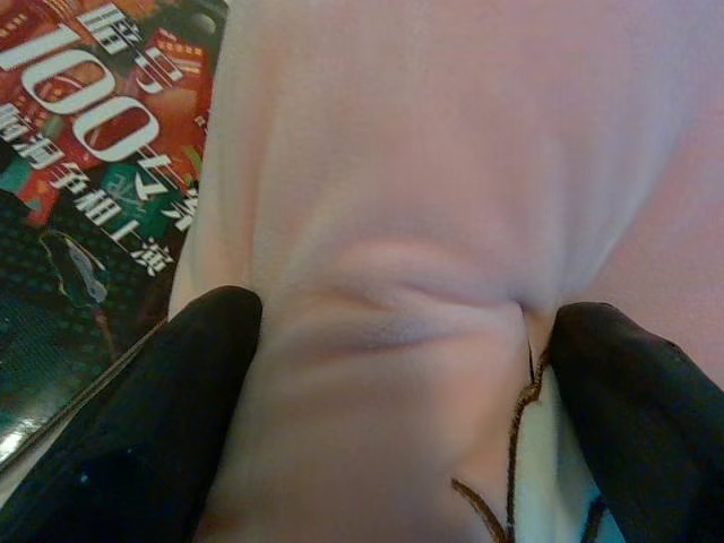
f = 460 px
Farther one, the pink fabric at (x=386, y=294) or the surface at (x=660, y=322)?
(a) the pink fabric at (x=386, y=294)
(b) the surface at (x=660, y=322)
(b) the surface at (x=660, y=322)
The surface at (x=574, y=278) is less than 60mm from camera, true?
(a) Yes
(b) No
(b) No
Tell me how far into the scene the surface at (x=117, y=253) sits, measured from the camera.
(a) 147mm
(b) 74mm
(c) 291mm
(a) 147mm
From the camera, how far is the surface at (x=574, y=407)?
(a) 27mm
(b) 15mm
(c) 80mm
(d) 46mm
(c) 80mm
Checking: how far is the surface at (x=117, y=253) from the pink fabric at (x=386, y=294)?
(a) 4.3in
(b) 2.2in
(a) 4.3in
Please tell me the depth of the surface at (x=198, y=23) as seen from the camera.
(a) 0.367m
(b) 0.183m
(b) 0.183m
